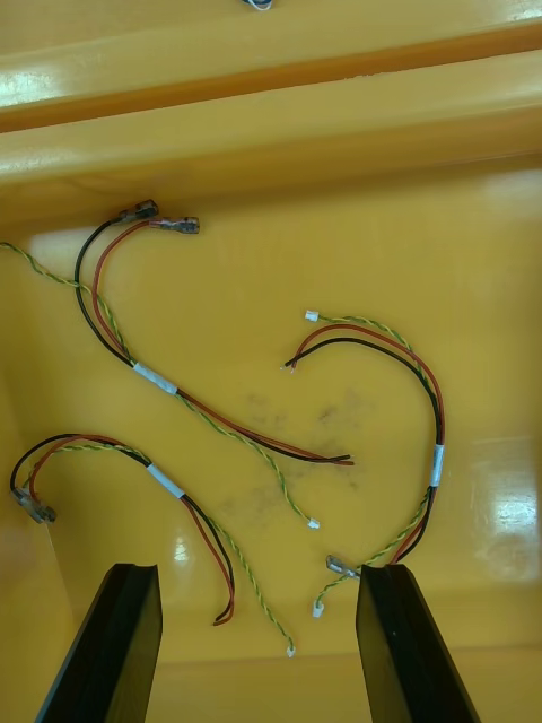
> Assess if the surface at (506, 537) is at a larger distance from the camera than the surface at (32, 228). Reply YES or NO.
YES
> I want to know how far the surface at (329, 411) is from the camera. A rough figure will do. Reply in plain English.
Roughly 22 cm from the viewpoint.
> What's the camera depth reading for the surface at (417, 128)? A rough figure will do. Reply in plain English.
Roughly 13 cm from the viewpoint.
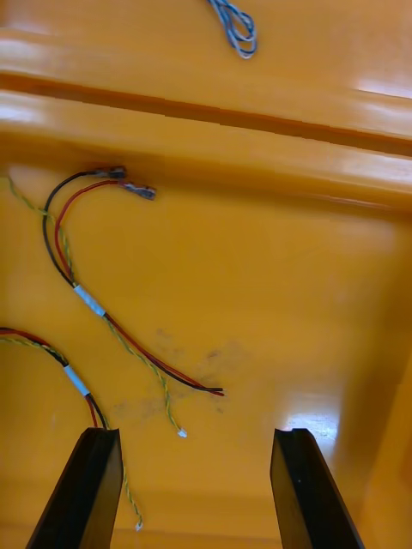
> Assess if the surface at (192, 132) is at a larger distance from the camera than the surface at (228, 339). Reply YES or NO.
NO
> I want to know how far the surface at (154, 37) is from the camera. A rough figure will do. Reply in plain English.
Roughly 18 cm from the viewpoint.
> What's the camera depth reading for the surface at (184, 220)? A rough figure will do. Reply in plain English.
Roughly 20 cm from the viewpoint.
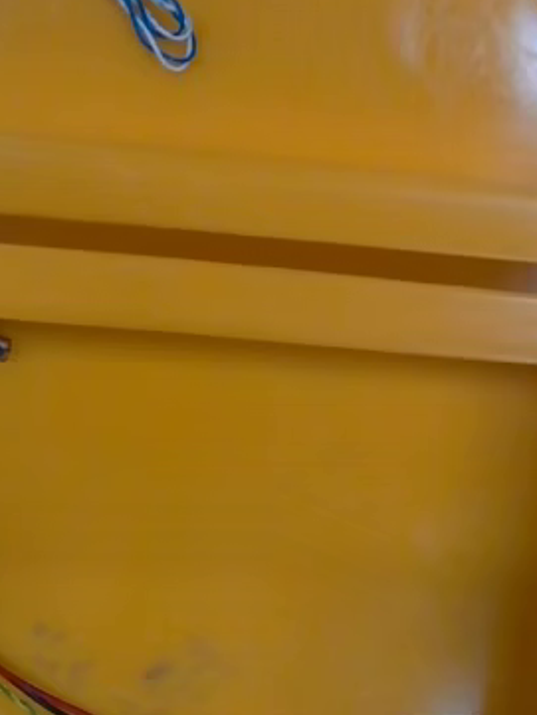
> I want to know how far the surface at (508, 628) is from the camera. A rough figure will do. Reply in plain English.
Roughly 25 cm from the viewpoint.
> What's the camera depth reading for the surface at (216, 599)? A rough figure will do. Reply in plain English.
Roughly 24 cm from the viewpoint.
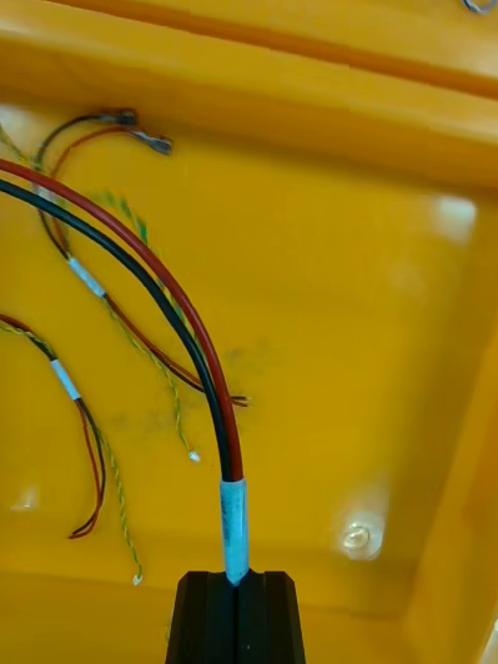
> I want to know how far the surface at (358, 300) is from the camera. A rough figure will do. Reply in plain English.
Roughly 26 cm from the viewpoint.
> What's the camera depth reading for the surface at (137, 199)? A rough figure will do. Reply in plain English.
Roughly 24 cm from the viewpoint.
